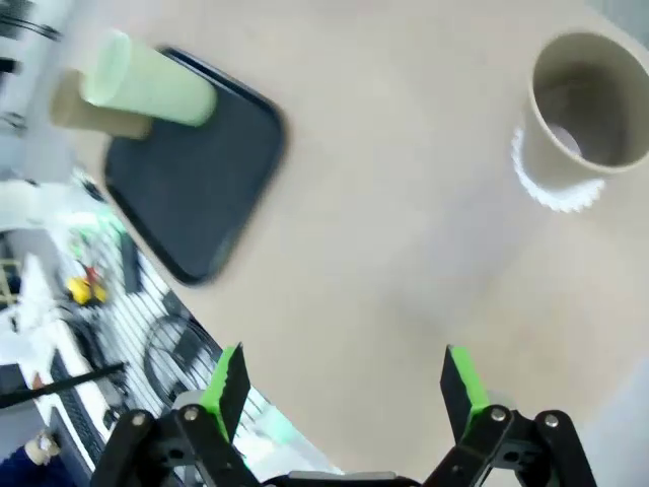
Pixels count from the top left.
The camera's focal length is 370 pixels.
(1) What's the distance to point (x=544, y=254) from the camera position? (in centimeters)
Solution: 30cm
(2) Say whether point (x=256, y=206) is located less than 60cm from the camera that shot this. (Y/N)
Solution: Y
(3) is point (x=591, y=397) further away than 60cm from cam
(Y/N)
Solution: N
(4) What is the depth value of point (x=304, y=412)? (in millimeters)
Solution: 406mm
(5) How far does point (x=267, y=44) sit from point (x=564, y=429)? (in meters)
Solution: 0.48m
